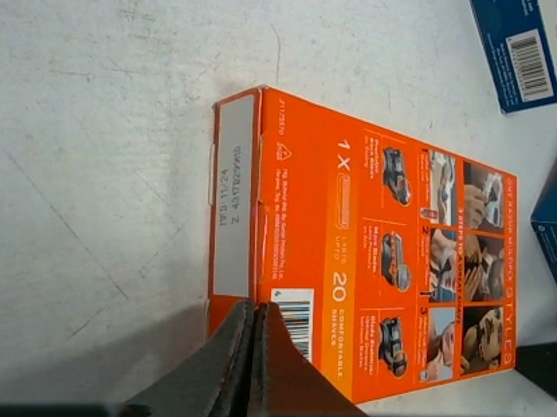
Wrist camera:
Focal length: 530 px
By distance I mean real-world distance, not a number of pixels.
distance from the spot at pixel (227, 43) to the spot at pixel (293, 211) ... 64 mm
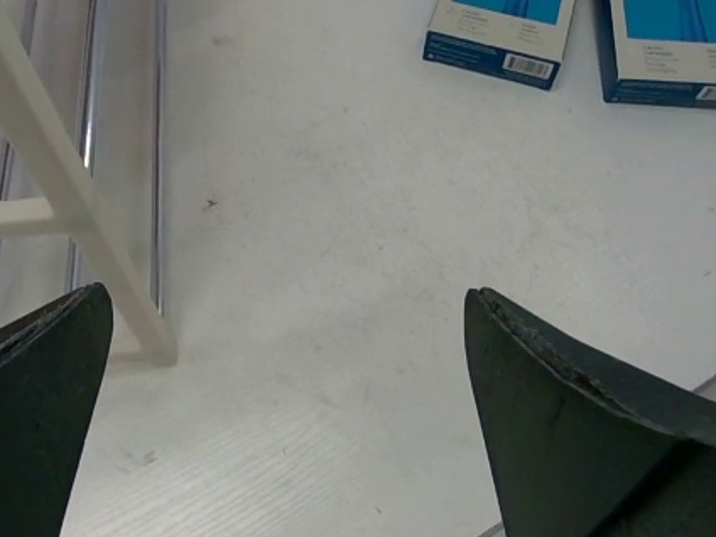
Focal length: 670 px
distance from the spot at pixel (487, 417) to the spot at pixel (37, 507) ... 84 mm
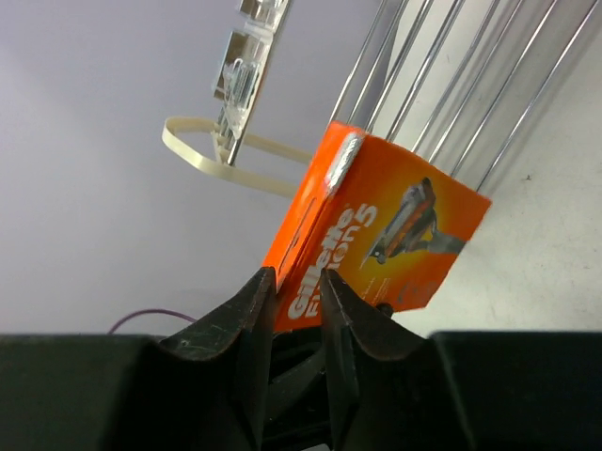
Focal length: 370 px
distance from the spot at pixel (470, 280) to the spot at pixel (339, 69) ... 553 mm
